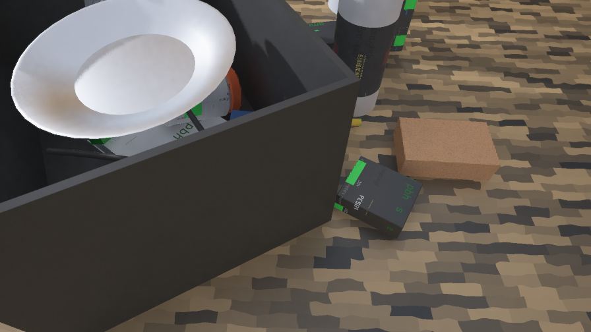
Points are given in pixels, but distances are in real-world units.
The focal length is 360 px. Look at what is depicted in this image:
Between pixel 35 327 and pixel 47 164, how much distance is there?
0.839 ft

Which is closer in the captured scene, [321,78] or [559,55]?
[321,78]

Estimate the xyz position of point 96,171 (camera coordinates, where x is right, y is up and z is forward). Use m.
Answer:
(-0.117, -0.003, 0.213)

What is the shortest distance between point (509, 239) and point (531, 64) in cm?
36.3

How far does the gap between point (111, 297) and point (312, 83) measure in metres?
0.261

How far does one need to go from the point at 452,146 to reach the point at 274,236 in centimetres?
25.9

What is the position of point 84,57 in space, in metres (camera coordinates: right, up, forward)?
(-0.217, 0.111, 0.373)

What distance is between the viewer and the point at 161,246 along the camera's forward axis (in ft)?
0.982

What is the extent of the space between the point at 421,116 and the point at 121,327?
474 millimetres

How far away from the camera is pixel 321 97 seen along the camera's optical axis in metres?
0.258

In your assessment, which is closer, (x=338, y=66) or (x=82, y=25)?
(x=338, y=66)

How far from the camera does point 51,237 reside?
229 mm

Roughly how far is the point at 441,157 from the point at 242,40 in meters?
0.293

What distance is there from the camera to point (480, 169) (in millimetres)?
463

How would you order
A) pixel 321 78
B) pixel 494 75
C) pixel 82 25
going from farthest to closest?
pixel 494 75, pixel 82 25, pixel 321 78

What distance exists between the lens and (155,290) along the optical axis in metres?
0.354

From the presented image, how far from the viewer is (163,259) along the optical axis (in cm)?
31.6

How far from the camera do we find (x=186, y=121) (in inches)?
18.38

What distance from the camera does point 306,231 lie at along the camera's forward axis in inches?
16.98

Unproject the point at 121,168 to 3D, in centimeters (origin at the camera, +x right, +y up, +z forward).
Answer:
(-10.3, -0.1, 21.5)

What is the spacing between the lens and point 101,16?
1.285ft

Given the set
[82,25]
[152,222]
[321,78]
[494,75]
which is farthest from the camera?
[494,75]

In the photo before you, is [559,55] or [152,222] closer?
[152,222]
